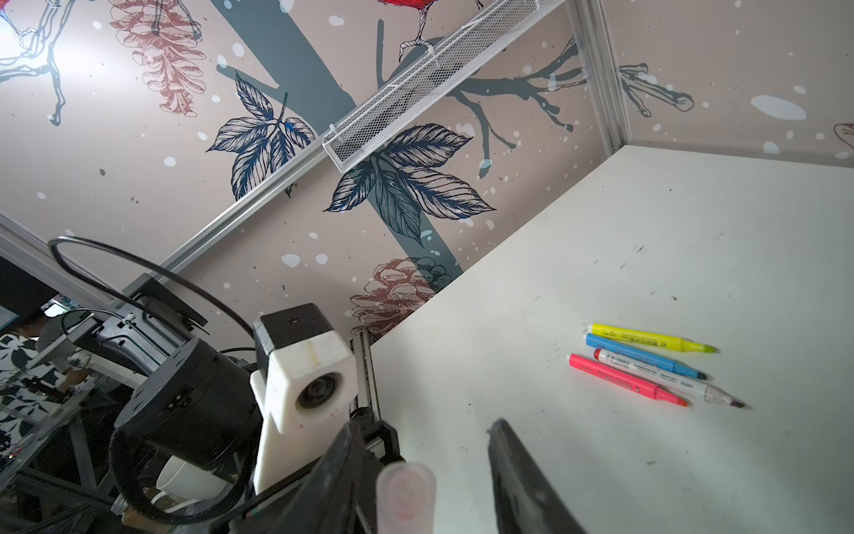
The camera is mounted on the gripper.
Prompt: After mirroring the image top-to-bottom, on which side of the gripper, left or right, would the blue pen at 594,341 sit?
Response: right

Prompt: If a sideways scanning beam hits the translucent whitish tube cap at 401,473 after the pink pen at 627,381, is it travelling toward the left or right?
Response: left

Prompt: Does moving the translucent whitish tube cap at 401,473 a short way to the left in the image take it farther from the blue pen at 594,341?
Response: yes

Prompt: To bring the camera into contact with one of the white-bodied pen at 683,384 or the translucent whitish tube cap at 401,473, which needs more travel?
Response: the white-bodied pen

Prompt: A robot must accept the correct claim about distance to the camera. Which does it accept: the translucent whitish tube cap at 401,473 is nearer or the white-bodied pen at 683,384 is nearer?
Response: the translucent whitish tube cap is nearer

